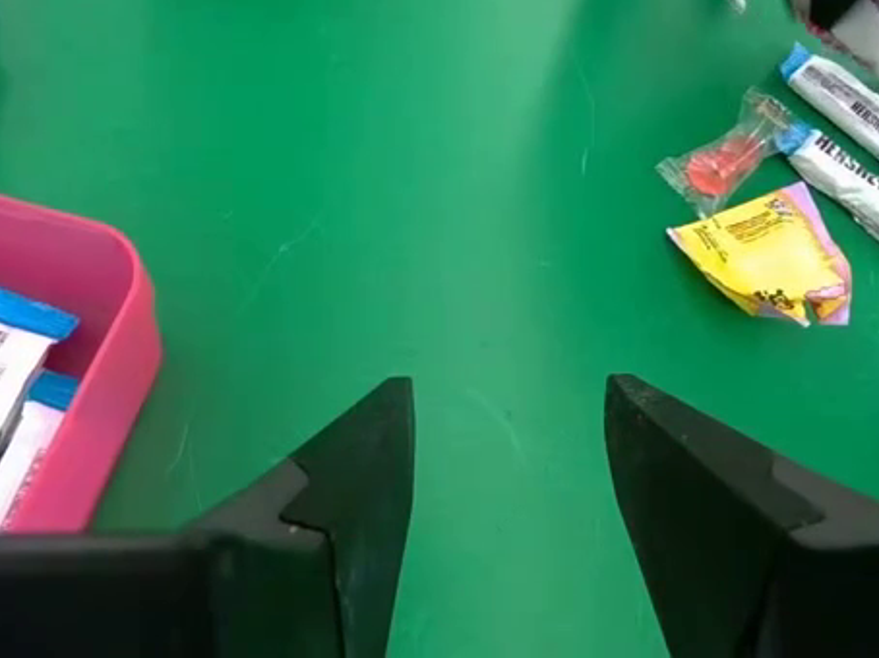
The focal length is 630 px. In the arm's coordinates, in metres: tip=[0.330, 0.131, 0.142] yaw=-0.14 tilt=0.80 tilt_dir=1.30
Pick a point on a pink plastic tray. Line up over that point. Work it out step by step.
Pink plastic tray: at (82, 262)
Spot straight below the gripper: (424, 513)
Error right in the picture ≈ -0.121 m
Error up in the picture ≈ 0.071 m
Picture right, in the arm's axes = (cos(yaw), sin(yaw)) = (cos(-0.14), sin(-0.14)) = (0.990, -0.140)
Picture up, in the arm's axes = (-sin(yaw), cos(yaw)) = (0.140, 0.990)
Move = error right * picture right + error up * picture up = -0.121 * (0.990, -0.140) + 0.071 * (0.140, 0.990) = (-0.110, 0.087) m
Goal = tip + move = (0.330, 0.131) + (-0.110, 0.087) = (0.220, 0.218) m
Length of the move = sqrt((-0.110)^2 + 0.087^2) = 0.140 m
Already lined up (within 0.02 m)? 0.140 >= 0.02, so no
